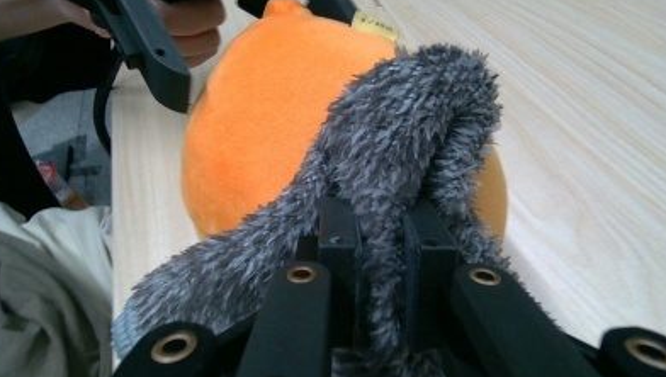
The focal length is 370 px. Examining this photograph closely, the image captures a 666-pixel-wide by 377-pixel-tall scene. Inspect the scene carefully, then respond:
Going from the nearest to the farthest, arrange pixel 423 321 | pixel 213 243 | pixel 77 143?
1. pixel 423 321
2. pixel 213 243
3. pixel 77 143

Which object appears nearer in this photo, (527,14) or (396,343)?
(396,343)

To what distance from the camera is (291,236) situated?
88mm

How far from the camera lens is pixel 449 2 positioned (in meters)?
0.351

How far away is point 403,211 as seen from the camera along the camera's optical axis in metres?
0.083

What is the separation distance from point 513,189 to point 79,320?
0.315 metres

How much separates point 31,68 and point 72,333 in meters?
0.245

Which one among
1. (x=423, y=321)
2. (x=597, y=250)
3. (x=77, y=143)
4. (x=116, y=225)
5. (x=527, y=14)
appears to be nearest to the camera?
(x=423, y=321)

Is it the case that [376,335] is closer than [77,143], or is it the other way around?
[376,335]

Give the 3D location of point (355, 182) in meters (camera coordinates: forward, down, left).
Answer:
(0.085, -0.001, -0.005)

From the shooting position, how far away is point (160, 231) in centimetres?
22.5

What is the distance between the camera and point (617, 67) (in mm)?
266

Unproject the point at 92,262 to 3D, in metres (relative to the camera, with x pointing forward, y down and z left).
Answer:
(0.321, 0.065, 0.210)

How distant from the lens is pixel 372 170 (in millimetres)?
83

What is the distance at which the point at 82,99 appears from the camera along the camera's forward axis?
1.552 meters

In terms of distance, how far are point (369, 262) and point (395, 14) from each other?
329 mm

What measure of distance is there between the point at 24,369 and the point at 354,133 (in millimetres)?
285

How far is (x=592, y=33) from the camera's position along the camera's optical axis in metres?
0.295

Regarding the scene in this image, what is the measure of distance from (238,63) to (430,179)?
0.101 meters

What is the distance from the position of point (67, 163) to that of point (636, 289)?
156.2 centimetres

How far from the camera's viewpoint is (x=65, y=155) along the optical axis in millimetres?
1320

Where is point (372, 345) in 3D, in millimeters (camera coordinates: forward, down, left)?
(77, 33, -8)

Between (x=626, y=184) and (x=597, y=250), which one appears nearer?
(x=597, y=250)
